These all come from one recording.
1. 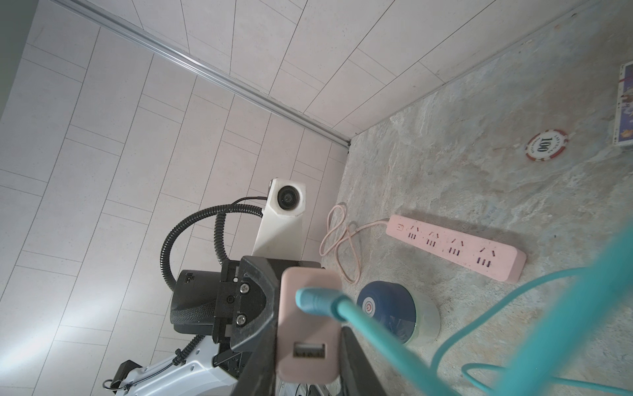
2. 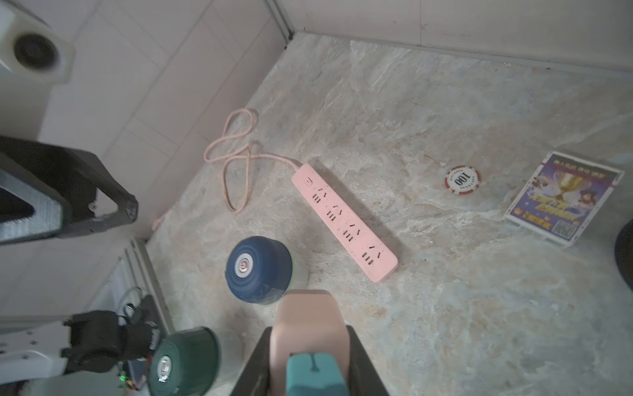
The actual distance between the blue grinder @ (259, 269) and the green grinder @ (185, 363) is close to one hundred sixty-one millimetres.
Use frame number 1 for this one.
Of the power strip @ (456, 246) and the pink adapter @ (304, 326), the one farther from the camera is the power strip.
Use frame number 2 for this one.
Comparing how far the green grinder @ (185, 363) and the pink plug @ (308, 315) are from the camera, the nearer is the pink plug.
